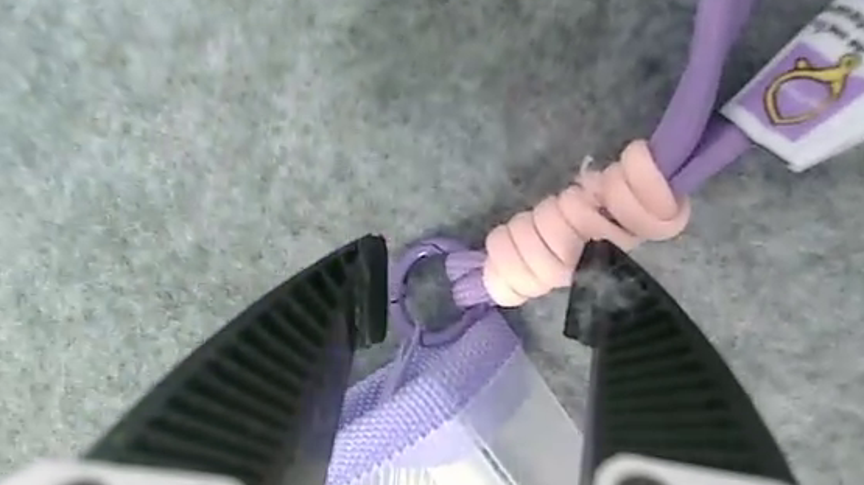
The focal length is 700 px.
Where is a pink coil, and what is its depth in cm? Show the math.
Position in the image: (584, 223)
Opposite edges: (483, 267), (666, 182)
Size in pixels = sqrt((666 - 483)^2 + (267 - 182)^2) = 202 px
Actual size ≈ 4.1 cm
Distance from the camera = focal length * actual size / size in pixels = 700 * 4.1 / 202 = 14.2 cm
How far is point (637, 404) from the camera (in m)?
0.09
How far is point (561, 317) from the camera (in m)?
0.15
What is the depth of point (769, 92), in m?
0.12
